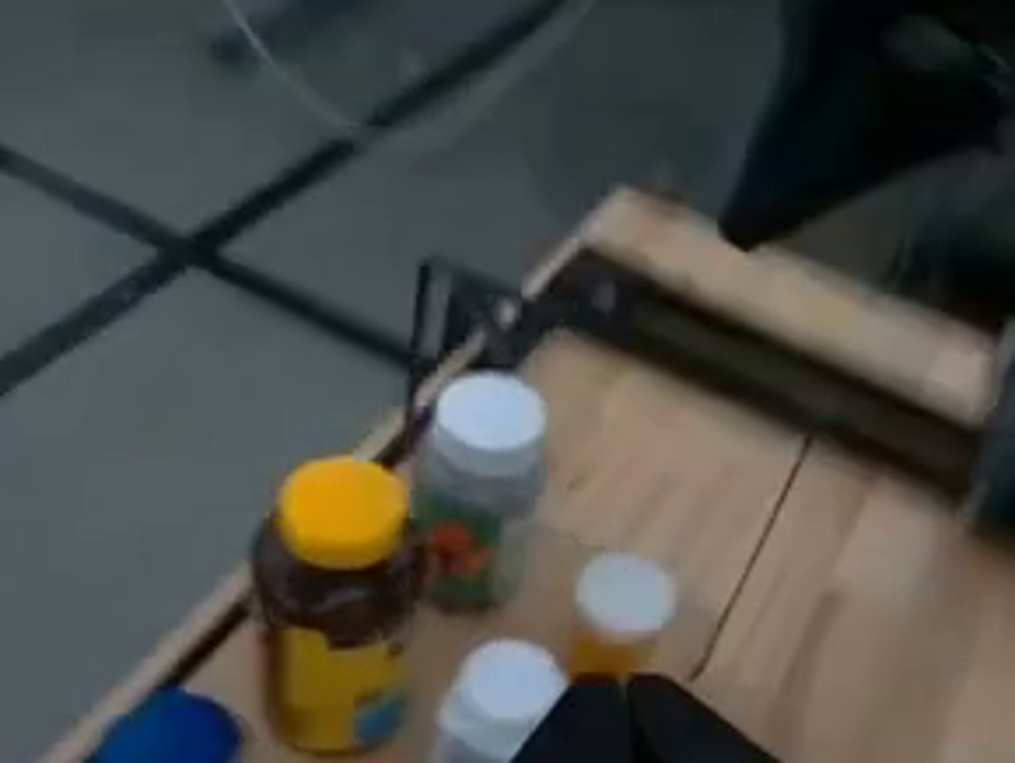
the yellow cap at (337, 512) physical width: 2in
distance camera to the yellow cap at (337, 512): 17in
